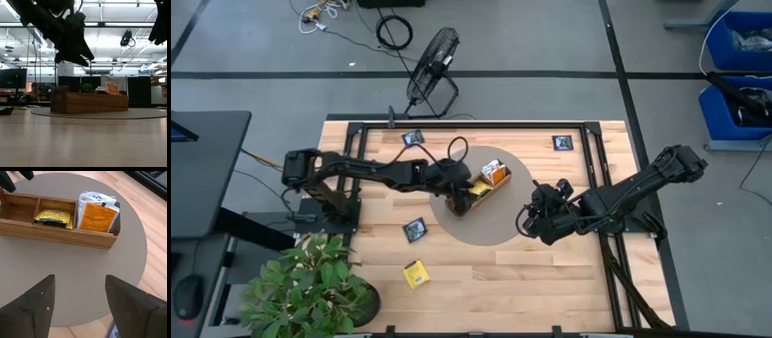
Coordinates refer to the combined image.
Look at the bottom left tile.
I'd like to know which is nearer the camera: the brown wooden three-compartment tray located at (53, 233) or point (157, 304).
=> point (157, 304)
Of point (124, 272) and point (15, 221), which sits deeper in the scene?
=> point (124, 272)
Point (26, 231) — depth? Round it.
=> 28 centimeters
What's the depth to the flat yellow packet located at (54, 217)? Round it.
=> 28 centimeters
Q: distance between the brown wooden three-compartment tray located at (53, 233) and point (15, 221)? Round it.
=> 7 centimeters
What's the range from the camera to point (48, 281)? Round it.
=> 9 centimeters
Tell me how far into the scene point (112, 207) sits, measured from the camera. Round it.
=> 26 centimeters
